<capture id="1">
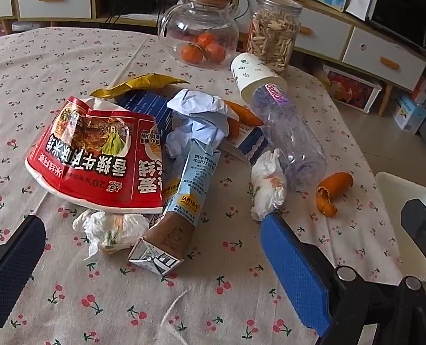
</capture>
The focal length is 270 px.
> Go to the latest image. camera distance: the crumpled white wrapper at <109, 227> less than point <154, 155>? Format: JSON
{"value": true}
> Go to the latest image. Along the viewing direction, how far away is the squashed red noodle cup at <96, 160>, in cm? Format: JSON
{"value_cm": 21.1}
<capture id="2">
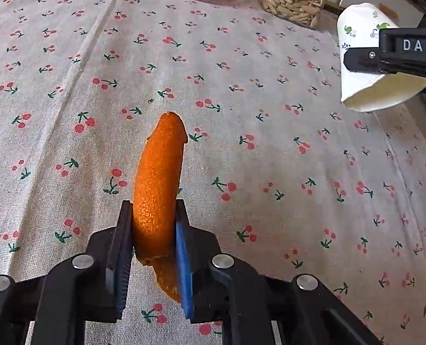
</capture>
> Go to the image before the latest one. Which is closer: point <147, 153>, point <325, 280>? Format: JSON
{"value": "point <325, 280>"}
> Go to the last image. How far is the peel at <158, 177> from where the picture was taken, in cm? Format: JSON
{"value_cm": 10.6}
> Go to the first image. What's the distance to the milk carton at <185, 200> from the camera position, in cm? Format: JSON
{"value_cm": 20.5}
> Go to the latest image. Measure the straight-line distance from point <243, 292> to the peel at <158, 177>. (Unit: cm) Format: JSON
{"value_cm": 5.7}
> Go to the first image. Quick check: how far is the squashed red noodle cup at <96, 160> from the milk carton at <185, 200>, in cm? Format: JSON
{"value_cm": 8.1}
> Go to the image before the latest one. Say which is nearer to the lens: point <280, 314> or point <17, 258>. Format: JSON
{"value": "point <17, 258>"}
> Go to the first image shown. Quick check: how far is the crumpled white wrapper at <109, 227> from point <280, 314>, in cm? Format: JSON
{"value_cm": 16.4}
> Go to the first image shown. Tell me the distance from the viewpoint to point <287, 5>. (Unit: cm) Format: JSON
{"value_cm": 39.0}
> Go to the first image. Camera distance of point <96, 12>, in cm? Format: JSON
{"value_cm": 86.6}
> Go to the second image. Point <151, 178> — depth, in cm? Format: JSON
{"value_cm": 10.5}
